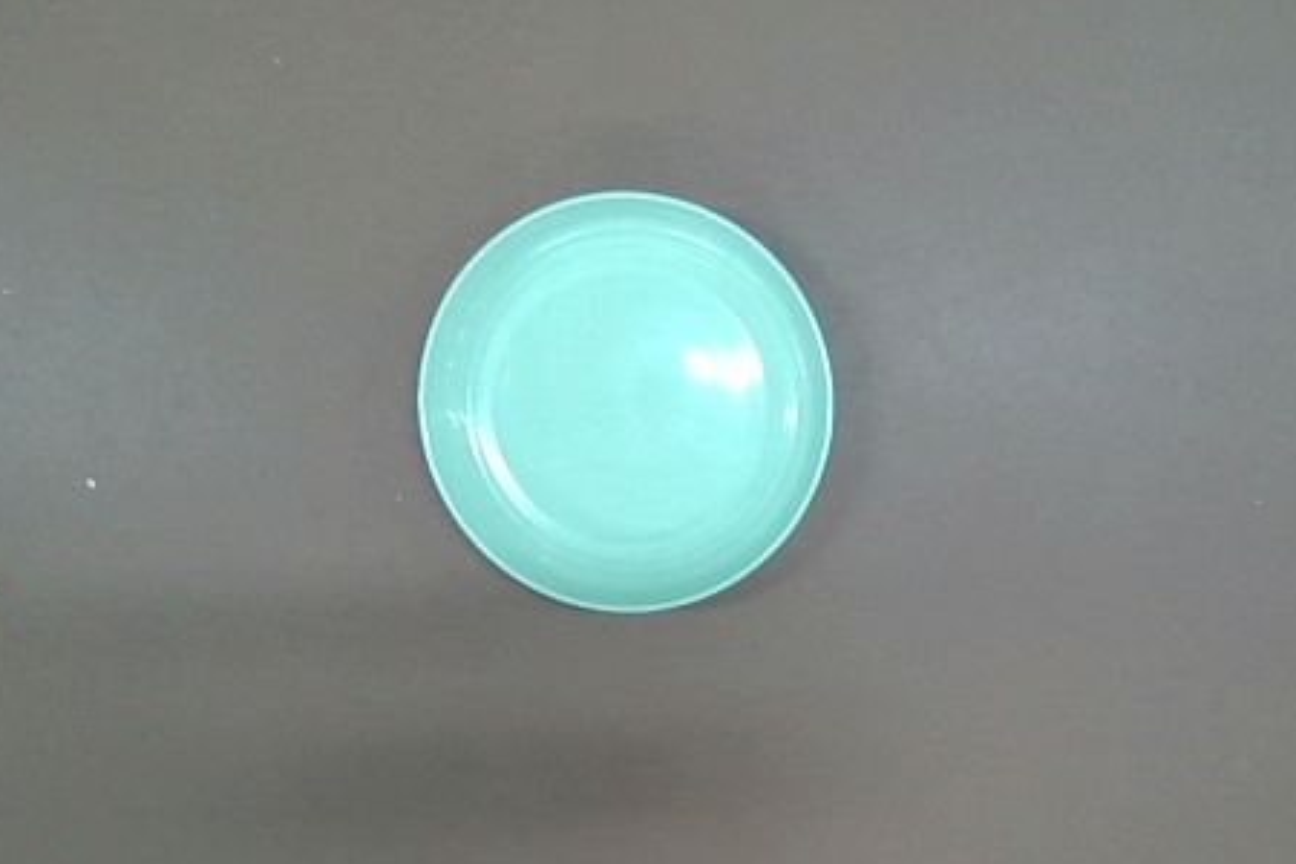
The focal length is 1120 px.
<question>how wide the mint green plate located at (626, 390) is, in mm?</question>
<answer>197 millimeters</answer>
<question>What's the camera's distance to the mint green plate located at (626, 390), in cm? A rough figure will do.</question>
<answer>55 centimeters</answer>
